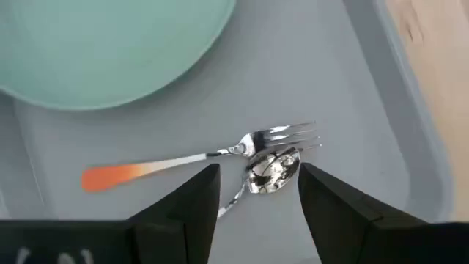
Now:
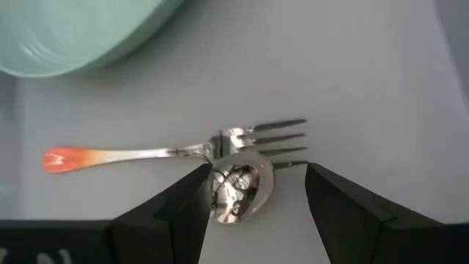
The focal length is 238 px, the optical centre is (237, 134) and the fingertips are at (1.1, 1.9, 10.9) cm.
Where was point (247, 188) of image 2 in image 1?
[292, 163]
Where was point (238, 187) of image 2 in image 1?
[284, 164]
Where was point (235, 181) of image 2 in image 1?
[284, 160]
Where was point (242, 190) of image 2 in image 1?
[287, 165]
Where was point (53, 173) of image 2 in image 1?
[96, 189]
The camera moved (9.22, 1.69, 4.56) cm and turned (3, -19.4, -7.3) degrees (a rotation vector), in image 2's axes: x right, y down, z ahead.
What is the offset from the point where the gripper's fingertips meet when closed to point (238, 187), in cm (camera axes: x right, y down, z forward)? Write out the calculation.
In image 1: (284, 164)
Lens distortion: small
Corrected for the turn = (284, 164) rotated by (-3, 19.4, 7.3) degrees = (372, 194)
Shift in x = 372 - 238 = 134 px
Pixels from centre = 372 - 237 = 135 px
Depth = (focal length * move right - pixels from centre * move ahead) / shift = (238 * 9.22 - 135 * 4.56) / 134 = (2194.36 - 615.6) / 134 = 1578.76 / 134 = 11.8 cm
Right of the camera = (x - centre x) * depth / focal length = (238 - 237) * 11.8 / 238 = 0.0 cm
Down from the camera = (y - centre y) * depth / focal length = (187 - 134) * 11.8 / 238 = 2.6 cm
From the fingertips = (right, down, depth) - fingertips = (0.0, 2.6, 11.8) - (1.1, 1.9, 10.9) = (-1.1, 0.7, 0.9) cm
Between the fingers? maybe
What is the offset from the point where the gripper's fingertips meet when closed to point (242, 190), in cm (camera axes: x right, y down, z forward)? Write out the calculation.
In image 1: (287, 165)
Lens distortion: small
Corrected for the turn = (287, 165) rotated by (-3, 19.4, 7.3) degrees = (376, 196)
Shift in x = 376 - 242 = 134 px
Pixels from centre = 376 - 237 = 139 px
Depth = (focal length * move right - pixels from centre * move ahead) / shift = (238 * 9.22 - 139 * 4.56) / 134 = (2194.36 - 633.84) / 134 = 1560.52 / 134 = 11.6 cm
Right of the camera = (x - centre x) * depth / focal length = (242 - 237) * 11.6 / 238 = 0.2 cm
Down from the camera = (y - centre y) * depth / focal length = (190 - 134) * 11.6 / 238 = 2.7 cm
From the fingertips = (right, down, depth) - fingertips = (0.2, 2.7, 11.6) - (1.1, 1.9, 10.9) = (-0.9, 0.8, 0.7) cm
Between the fingers? maybe
